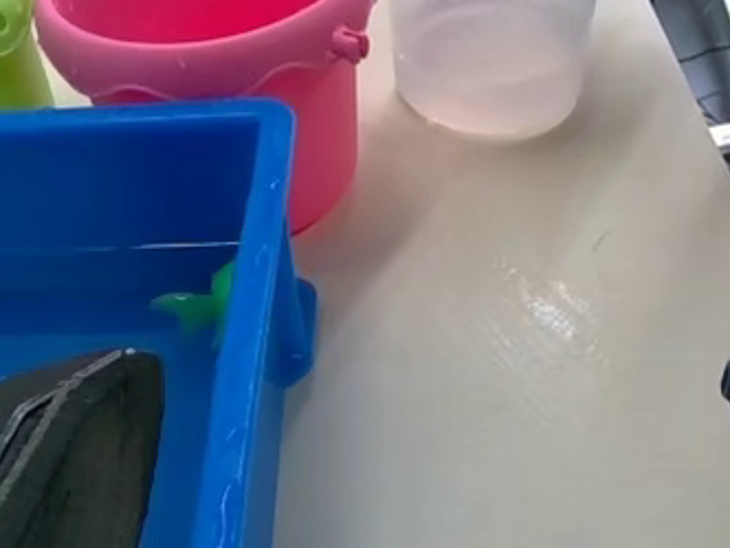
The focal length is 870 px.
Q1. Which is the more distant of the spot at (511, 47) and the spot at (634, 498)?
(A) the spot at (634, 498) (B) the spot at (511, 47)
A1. B

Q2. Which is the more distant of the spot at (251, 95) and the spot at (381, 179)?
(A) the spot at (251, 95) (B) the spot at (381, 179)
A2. B

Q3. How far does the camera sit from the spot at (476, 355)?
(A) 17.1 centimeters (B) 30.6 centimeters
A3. B

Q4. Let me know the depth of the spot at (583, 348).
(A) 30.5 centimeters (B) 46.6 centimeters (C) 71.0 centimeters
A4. A

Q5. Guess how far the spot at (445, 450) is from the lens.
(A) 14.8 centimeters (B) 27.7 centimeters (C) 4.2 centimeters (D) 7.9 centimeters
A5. B

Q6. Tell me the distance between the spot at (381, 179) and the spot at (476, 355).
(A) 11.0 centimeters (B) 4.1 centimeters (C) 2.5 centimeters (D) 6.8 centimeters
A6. A

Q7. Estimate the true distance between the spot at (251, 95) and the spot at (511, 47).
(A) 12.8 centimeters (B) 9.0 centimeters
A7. A

